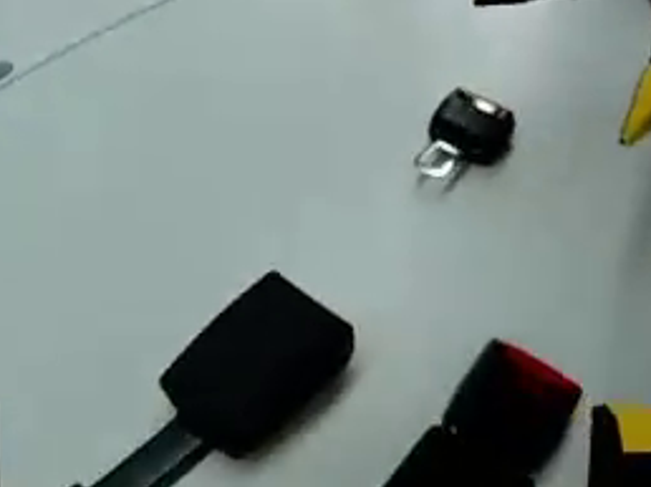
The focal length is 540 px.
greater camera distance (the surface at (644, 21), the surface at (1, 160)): surface at (644, 21)
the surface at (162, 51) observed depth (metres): 0.42
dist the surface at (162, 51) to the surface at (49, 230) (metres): 0.21
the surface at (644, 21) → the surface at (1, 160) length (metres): 0.71
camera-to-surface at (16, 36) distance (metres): 0.43
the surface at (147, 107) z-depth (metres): 0.36
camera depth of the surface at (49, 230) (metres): 0.28
